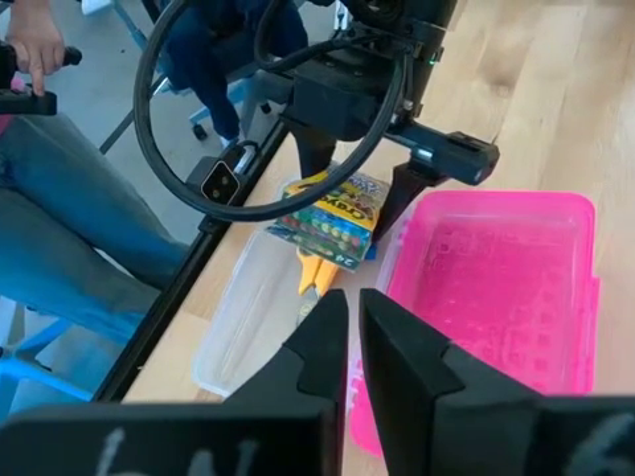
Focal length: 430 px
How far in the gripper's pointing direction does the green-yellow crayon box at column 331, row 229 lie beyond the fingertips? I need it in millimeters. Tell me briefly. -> I'd say 190 millimeters.
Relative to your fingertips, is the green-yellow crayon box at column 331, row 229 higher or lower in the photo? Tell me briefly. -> In the photo, the green-yellow crayon box at column 331, row 229 appears higher than the fingertips.
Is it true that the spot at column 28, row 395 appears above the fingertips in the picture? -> No.
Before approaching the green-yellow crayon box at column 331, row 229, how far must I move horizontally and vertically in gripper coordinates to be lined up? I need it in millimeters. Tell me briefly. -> Shift 1 millimeter to the right and 46 millimeters down.
